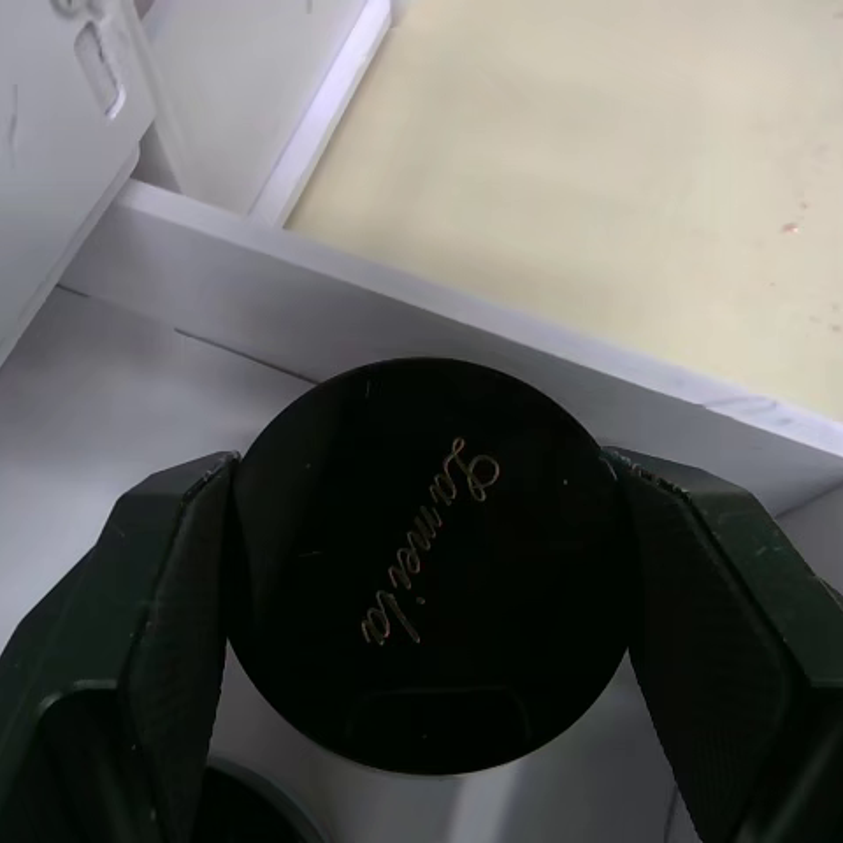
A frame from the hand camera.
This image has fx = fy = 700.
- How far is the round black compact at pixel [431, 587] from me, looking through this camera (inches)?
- Approx. 3.1 inches.
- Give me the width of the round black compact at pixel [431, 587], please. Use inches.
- Approx. 1.8 inches.
